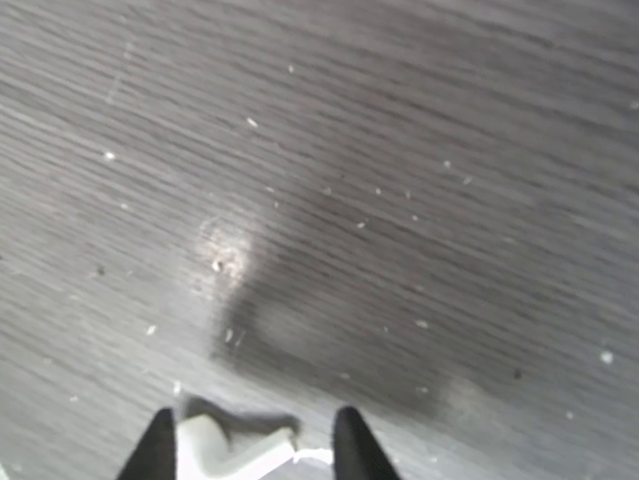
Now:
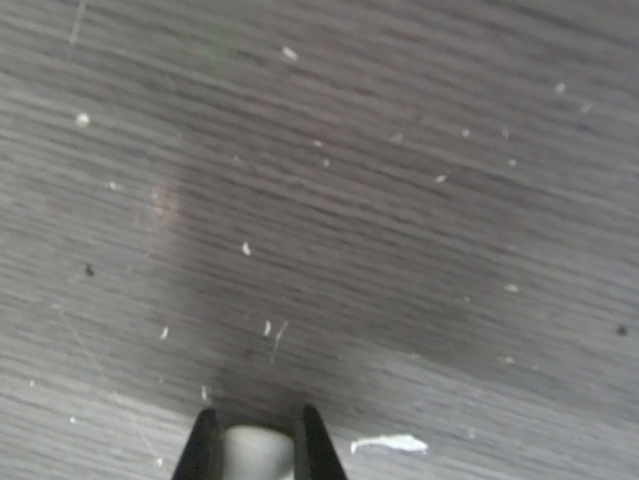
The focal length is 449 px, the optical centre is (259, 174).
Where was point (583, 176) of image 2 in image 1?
[471, 234]
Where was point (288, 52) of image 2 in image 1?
[250, 121]
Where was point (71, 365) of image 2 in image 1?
[79, 349]
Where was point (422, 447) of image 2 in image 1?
hidden
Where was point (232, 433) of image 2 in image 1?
[192, 423]
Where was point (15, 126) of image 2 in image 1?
[64, 157]
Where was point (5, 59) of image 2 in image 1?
[64, 110]
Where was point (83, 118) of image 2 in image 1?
[110, 155]
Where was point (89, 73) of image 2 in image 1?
[117, 125]
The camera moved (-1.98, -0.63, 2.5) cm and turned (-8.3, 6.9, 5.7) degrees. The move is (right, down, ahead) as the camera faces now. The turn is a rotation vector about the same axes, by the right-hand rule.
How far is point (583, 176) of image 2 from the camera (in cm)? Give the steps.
Match in image 1: (471, 234)
Lens distortion: small
With the camera's turn undone = (471, 234) rotated by (8.3, -6.9, -5.7) degrees = (409, 150)
Parallax in x = 409 - 583 = -174 px
Pixels from centre = 409 - 259 = 150 px
Depth = (focal length * move right - pixels from centre * move ahead) / parallax = (449 * (-1.98) - 150 * 2.5) / (-174) = (-889.02 - 375) / (-174) = -1264.02 / (-174) = 7.3 cm
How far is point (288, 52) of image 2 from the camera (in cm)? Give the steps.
Match in image 1: (250, 121)
Lens distortion: small, but non-square pixels can throw off triangulation
Depth: about 7.0 cm
